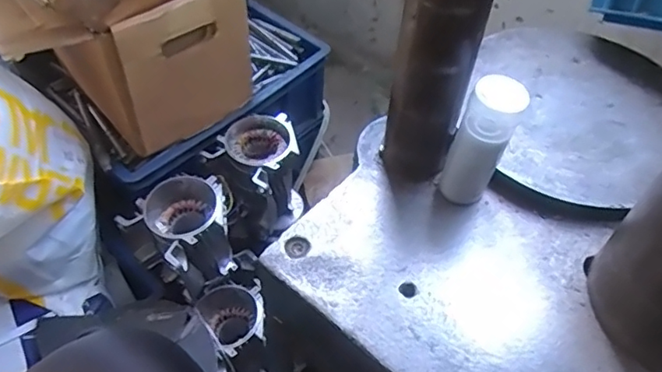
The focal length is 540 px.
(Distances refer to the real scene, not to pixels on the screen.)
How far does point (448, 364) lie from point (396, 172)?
0.191 meters

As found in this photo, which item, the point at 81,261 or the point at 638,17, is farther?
the point at 81,261

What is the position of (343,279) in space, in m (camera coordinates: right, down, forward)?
(0.011, 0.079, 0.455)

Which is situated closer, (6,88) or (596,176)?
(596,176)

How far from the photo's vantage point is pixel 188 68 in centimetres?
69.0

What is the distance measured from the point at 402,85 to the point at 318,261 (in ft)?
0.547

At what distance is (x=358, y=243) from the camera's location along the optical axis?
0.477 m

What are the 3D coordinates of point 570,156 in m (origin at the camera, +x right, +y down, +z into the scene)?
(0.233, -0.029, 0.526)

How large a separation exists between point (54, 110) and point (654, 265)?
650 millimetres

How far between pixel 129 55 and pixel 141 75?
34 millimetres

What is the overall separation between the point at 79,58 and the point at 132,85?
0.235 feet

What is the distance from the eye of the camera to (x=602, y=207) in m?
0.487

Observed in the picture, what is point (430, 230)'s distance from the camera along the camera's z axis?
1.601 feet

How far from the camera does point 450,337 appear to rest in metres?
0.426

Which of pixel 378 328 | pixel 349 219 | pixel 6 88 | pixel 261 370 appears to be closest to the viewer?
pixel 378 328

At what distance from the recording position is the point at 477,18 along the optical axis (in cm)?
40.2

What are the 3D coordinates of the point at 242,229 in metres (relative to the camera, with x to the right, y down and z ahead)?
(-0.136, 0.067, 0.834)

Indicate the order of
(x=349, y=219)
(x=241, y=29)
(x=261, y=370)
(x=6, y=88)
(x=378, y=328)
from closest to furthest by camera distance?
1. (x=378, y=328)
2. (x=349, y=219)
3. (x=6, y=88)
4. (x=241, y=29)
5. (x=261, y=370)

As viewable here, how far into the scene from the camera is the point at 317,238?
47.9 cm

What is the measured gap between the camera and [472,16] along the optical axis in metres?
0.399

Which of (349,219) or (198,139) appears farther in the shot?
(198,139)

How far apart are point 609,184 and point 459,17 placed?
23.0 cm

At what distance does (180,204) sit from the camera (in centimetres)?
74.4
